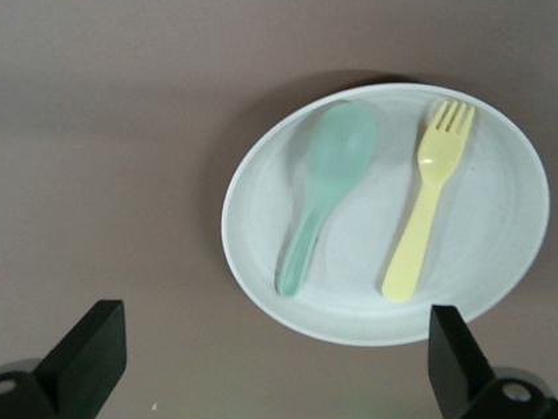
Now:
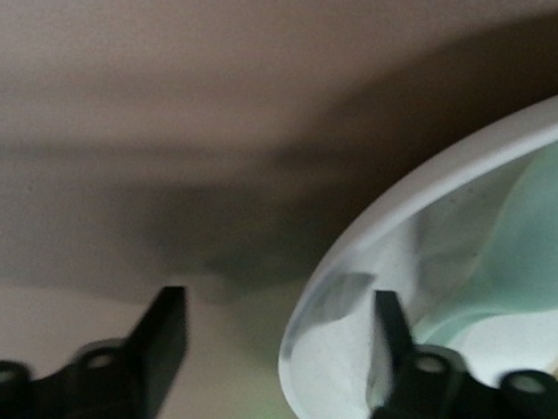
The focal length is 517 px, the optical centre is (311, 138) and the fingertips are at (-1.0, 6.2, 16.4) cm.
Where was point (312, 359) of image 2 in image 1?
[238, 238]
